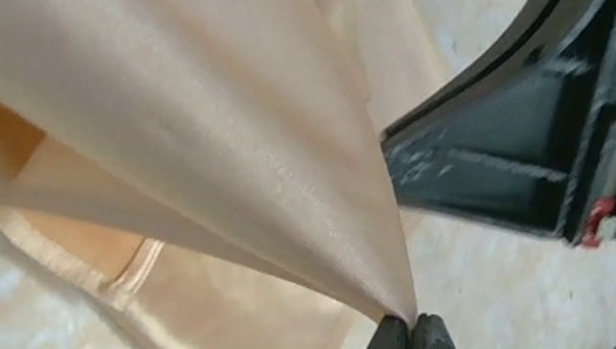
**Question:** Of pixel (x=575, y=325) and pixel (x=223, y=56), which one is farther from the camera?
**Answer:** pixel (x=575, y=325)

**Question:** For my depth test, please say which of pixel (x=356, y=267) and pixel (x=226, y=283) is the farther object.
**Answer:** pixel (x=226, y=283)

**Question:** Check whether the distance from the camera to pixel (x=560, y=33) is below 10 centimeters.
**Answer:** no

